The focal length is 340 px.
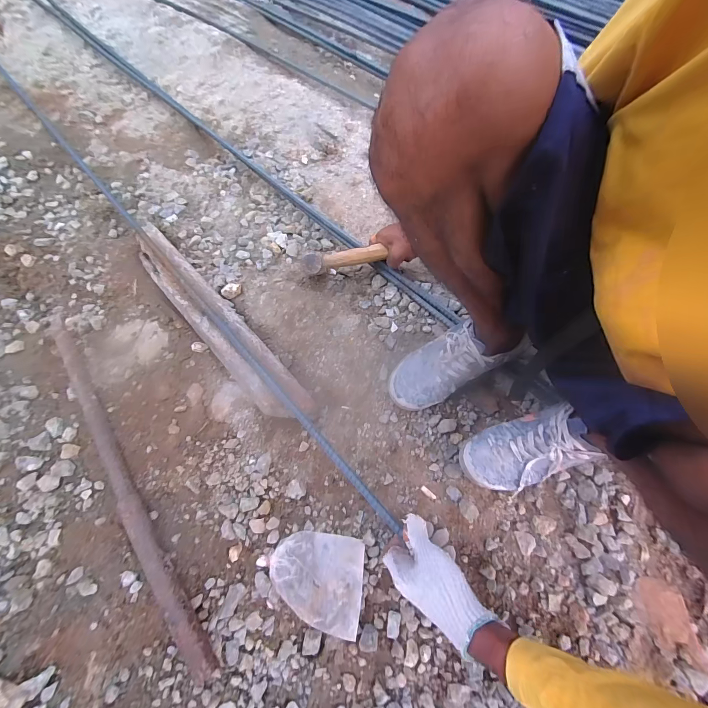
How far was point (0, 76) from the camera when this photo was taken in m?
1.11

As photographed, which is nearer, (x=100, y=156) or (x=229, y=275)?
(x=229, y=275)

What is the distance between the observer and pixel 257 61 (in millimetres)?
1046

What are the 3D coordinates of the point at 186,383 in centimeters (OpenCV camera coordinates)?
(-31.2, 5.6, 62.6)

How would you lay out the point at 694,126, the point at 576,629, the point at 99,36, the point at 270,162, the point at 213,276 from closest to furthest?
1. the point at 694,126
2. the point at 576,629
3. the point at 213,276
4. the point at 270,162
5. the point at 99,36

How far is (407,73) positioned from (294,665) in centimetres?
64.1

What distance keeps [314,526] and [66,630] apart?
0.37 m

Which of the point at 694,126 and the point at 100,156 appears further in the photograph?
the point at 100,156

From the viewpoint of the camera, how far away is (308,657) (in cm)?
45.2

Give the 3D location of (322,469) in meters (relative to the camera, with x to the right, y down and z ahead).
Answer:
(-0.053, 0.196, 0.574)

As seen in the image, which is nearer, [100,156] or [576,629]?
[576,629]

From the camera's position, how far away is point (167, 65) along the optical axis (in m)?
1.05

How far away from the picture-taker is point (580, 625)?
0.46 metres

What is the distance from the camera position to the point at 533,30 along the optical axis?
17.7 cm

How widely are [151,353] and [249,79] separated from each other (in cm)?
89.5

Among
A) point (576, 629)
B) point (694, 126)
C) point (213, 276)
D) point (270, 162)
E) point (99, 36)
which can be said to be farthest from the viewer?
point (99, 36)

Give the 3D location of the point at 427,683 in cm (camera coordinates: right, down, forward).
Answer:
(9.5, 42.8, 43.7)

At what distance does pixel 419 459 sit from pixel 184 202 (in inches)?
32.07

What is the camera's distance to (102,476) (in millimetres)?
561

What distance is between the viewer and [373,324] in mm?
681

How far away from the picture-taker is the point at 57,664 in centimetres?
45.6

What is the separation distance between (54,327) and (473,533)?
2.847 feet

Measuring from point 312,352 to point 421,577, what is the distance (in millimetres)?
404
